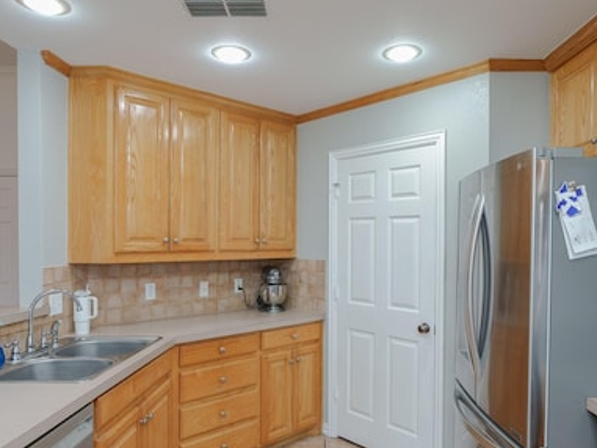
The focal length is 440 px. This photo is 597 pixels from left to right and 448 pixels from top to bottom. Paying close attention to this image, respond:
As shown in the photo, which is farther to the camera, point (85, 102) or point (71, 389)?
point (85, 102)

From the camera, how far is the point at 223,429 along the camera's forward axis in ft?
8.76

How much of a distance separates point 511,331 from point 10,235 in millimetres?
3677

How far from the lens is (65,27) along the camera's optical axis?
210 cm

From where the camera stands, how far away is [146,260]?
106 inches

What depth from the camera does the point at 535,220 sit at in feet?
4.98

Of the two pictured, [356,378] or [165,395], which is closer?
[165,395]

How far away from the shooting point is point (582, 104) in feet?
6.78

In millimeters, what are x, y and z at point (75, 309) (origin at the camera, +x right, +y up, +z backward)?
(-1239, -482, -2484)

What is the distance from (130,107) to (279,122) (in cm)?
115

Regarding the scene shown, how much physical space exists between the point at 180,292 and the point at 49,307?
951 millimetres

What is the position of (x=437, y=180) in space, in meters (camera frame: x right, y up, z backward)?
(0.83, 0.25, -2.59)

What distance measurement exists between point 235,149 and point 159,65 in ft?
2.68

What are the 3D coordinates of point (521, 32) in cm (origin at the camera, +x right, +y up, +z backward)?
(103, 88, -204)

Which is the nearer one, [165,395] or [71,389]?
[71,389]

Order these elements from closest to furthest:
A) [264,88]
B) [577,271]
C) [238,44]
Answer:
1. [577,271]
2. [238,44]
3. [264,88]

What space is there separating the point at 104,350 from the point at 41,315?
360 millimetres

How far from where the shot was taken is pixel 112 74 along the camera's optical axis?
8.45 ft

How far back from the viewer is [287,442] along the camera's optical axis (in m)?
3.07

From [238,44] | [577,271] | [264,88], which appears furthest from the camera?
[264,88]

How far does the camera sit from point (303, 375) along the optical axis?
3100 mm

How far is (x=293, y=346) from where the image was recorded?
305 cm

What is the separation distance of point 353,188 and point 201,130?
111cm
